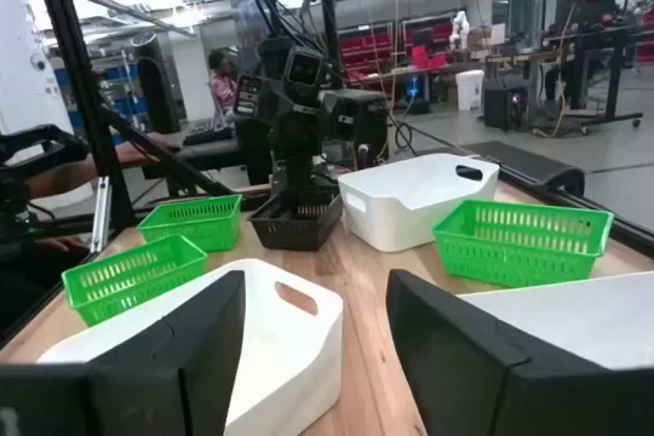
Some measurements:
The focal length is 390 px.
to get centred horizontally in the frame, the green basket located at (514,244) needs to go left.
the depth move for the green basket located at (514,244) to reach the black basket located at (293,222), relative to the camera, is farther
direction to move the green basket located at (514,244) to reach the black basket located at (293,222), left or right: left
